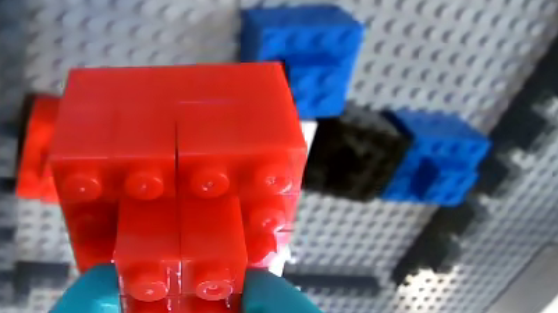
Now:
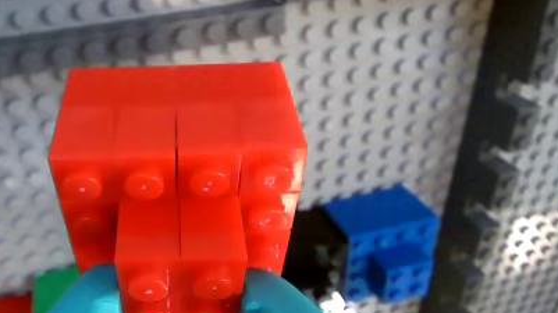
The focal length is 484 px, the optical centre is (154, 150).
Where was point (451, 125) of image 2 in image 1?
[516, 72]
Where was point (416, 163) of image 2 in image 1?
[475, 98]
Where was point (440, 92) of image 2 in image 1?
[522, 36]
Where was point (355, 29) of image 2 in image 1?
out of view
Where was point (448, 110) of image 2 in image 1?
[521, 56]
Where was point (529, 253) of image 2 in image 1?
[516, 219]
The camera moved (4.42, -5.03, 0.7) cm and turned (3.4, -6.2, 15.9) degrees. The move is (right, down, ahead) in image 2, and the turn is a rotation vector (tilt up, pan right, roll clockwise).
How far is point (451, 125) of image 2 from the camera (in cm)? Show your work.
In image 1: (516, 72)
Lens distortion: small
With the camera's turn undone = (516, 72) rotated by (-3.4, 6.2, -15.9) degrees = (563, -15)
Disparity in y = -15 - 125 = -140 px
Pixels from centre = -15 - 150 = -165 px
Depth = (focal length · move down - pixels from centre · move ahead) / disparity = (484 · (-5.03) - (-165) · 0.7) / (-140) = (-2434.52 - (-115.5)) / (-140) = -2319.02 / (-140) = 16.6 cm
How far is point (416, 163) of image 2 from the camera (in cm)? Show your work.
In image 1: (475, 98)
Lens distortion: small
With the camera's turn undone = (475, 98) rotated by (-3.4, 6.2, -15.9) degrees = (527, 24)
Disparity in y = 24 - 163 = -139 px
Pixels from centre = 24 - 150 = -126 px
Depth = (focal length · move down - pixels from centre · move ahead) / disparity = (484 · (-5.03) - (-126) · 0.7) / (-139) = (-2434.52 - (-88.2)) / (-139) = -2346.32 / (-139) = 16.9 cm
